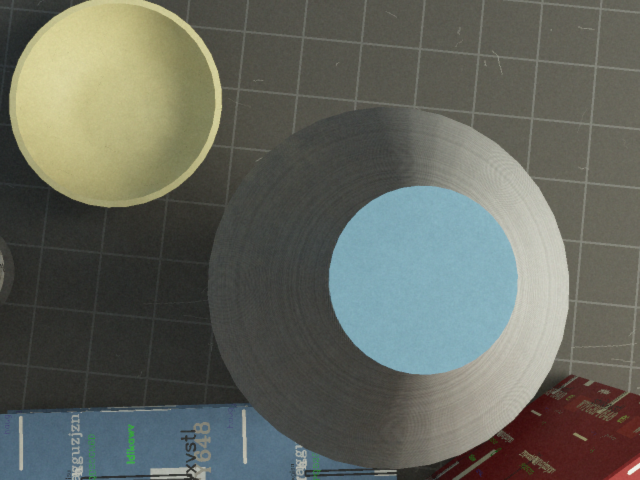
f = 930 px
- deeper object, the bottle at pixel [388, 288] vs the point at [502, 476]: point at [502, 476]
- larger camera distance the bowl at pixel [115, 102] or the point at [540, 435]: bowl at pixel [115, 102]
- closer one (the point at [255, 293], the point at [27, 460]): point at [255, 293]
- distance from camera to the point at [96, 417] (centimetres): 43.8
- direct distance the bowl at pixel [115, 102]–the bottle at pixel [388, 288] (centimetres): 34.1
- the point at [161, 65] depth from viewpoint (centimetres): 46.0
